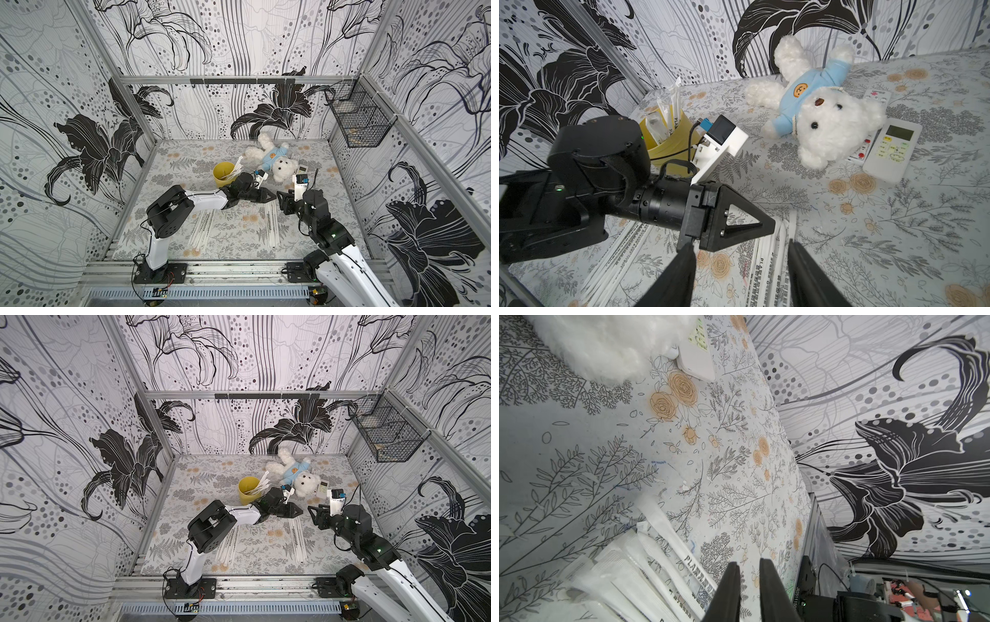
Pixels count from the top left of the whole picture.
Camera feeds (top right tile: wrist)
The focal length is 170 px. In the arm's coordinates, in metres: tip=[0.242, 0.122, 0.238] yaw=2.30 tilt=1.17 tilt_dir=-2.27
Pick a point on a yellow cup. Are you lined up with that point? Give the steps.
Yellow cup: at (682, 129)
Going straight down, the gripper lands at: (788, 285)
Gap right in the image ≈ -0.141 m
Gap up in the image ≈ 0.209 m
Image right, in the arm's axes = (cos(yaw), sin(yaw)) = (cos(2.30), sin(2.30)) = (-0.666, 0.746)
Image up, in the arm's axes = (-sin(yaw), cos(yaw)) = (-0.746, -0.666)
Move = gap right × image right + gap up × image up = -0.141 × (-0.666, 0.746) + 0.209 × (-0.746, -0.666) = (-0.062, -0.244) m
New position = tip + move = (0.242, 0.122) + (-0.062, -0.244) = (0.180, -0.122) m
Length of the move = √((-0.062)² + (-0.244)²) = 0.252 m
Lined up (within 0.02 m)? 0.252 ≥ 0.02, so no
